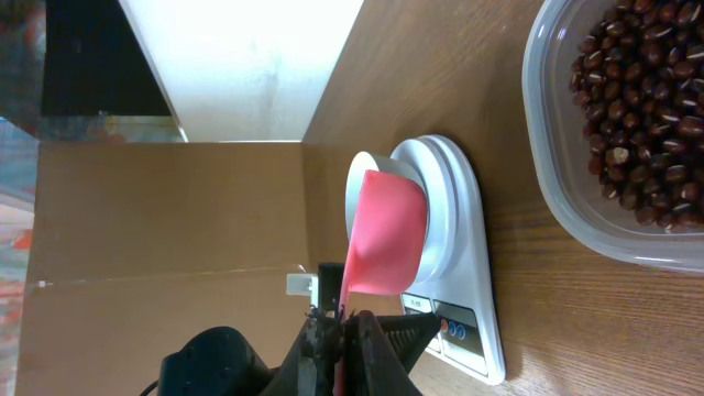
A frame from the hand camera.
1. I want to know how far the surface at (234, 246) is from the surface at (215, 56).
The Euclidean distance from the surface at (234, 246) to the surface at (215, 56) measures 23.1 inches.
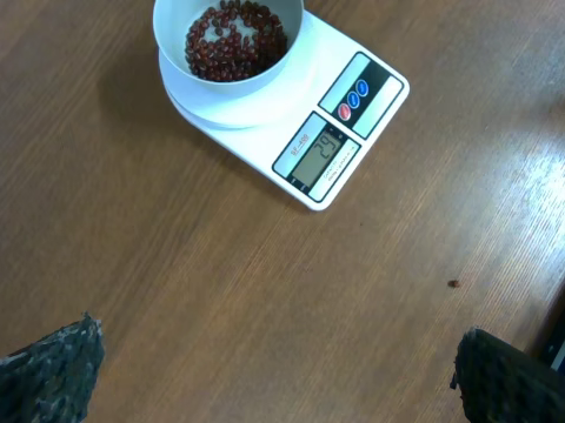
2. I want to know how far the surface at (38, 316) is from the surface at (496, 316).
The Euclidean distance from the surface at (38, 316) to the surface at (496, 316) measures 16.5 inches.
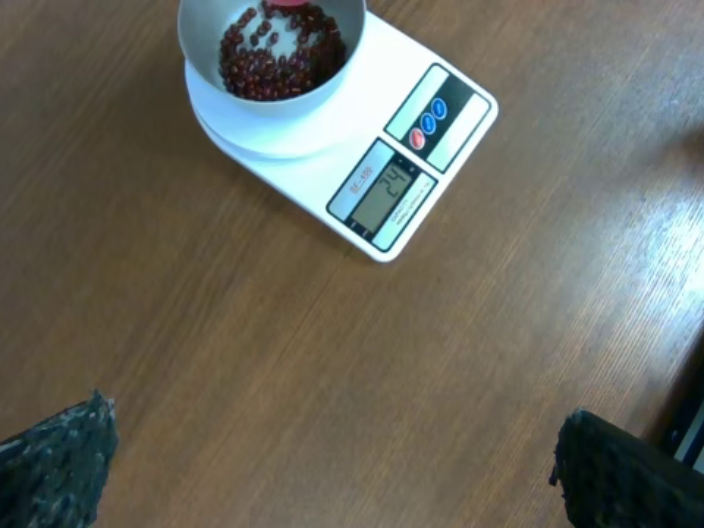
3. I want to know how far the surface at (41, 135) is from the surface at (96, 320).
The Euclidean distance from the surface at (41, 135) to the surface at (96, 320) measures 6.3 inches.
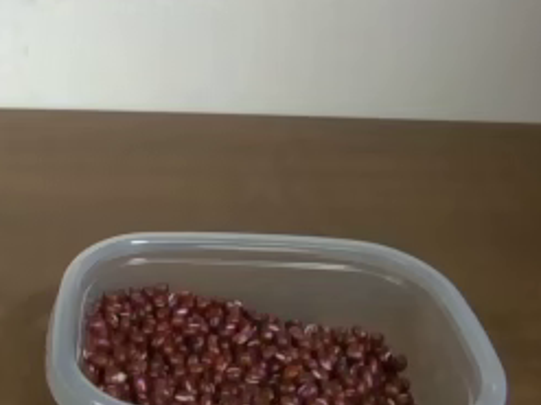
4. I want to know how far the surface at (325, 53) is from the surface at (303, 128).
The Euclidean distance from the surface at (325, 53) to the surface at (303, 128) measures 2.4 inches.
